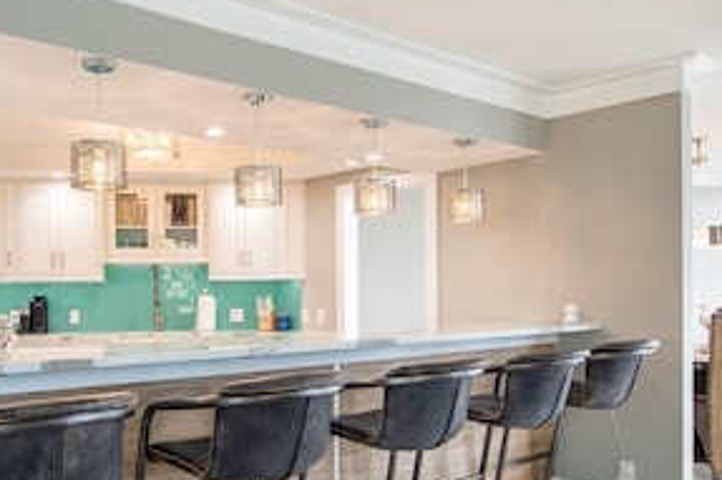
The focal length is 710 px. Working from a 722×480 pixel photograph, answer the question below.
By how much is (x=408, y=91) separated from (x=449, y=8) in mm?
532

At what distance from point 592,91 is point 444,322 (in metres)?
1.55

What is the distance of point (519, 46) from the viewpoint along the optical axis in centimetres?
365

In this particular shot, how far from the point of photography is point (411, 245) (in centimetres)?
574

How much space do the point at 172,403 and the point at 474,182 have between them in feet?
10.5

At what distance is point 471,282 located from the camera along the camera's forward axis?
473cm

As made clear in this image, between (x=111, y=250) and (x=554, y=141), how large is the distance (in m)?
3.13

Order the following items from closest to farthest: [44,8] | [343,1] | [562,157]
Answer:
1. [44,8]
2. [343,1]
3. [562,157]

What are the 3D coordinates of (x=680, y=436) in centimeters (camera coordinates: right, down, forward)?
(156, 102, 388)

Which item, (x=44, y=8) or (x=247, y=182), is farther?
(x=247, y=182)

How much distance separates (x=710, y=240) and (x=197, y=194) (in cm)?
436

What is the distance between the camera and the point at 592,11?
10.8 ft

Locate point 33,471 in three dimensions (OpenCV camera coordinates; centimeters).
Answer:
(-73, 52, 143)

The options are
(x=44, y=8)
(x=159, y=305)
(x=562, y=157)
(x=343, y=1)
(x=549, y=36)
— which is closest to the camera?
(x=44, y=8)

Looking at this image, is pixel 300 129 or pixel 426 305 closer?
pixel 300 129

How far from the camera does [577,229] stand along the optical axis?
4.27 m

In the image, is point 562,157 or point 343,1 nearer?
point 343,1

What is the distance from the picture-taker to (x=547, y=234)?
4.40 metres

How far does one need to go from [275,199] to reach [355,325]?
251cm

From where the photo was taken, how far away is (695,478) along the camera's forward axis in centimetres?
500

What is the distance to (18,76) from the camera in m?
2.53

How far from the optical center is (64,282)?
17.1ft

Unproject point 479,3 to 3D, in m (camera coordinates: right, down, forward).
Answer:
(0.42, -0.90, 3.12)
